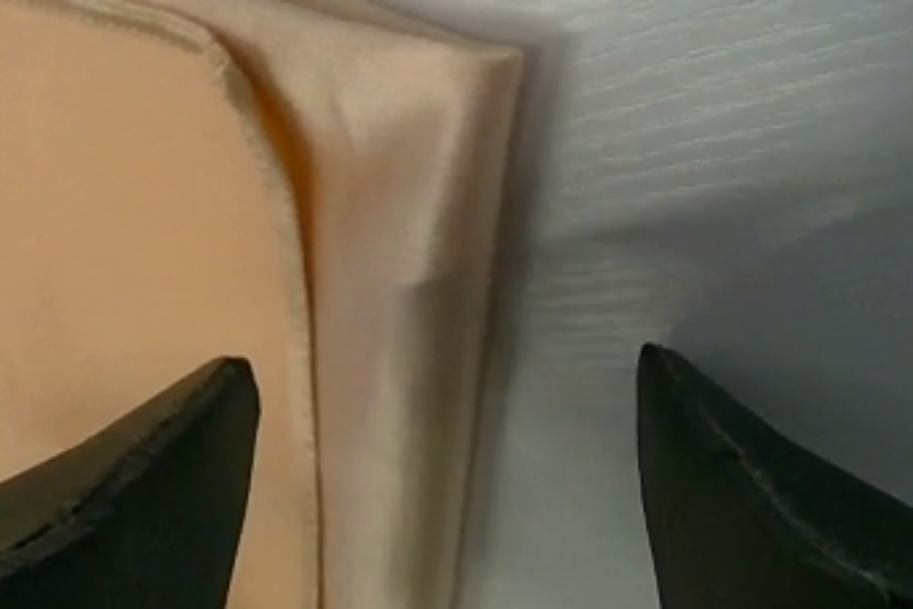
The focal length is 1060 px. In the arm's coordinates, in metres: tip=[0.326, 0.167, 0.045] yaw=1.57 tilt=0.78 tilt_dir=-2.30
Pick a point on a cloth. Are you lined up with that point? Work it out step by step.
Cloth: at (86, 153)
Spot straight below the gripper: (524, 326)
Offset right in the picture ≈ -0.102 m
Offset up in the picture ≈ 0.012 m
Picture right, in the arm's axes = (cos(yaw), sin(yaw)) = (cos(1.57), sin(1.57)) = (0.001, 1.000)
Picture up, in the arm's axes = (-sin(yaw), cos(yaw)) = (-1.000, 0.001)
Move = offset right * picture right + offset up * picture up = -0.102 * (0.001, 1.000) + 0.012 * (-1.000, 0.001) = (-0.012, -0.102) m
Target = tip + move = (0.326, 0.167) + (-0.012, -0.102) = (0.314, 0.065) m
Length of the move = sqrt((-0.012)^2 + (-0.102)^2) = 0.103 m
Lined up (within 0.02 m)? 0.103 >= 0.02, so no
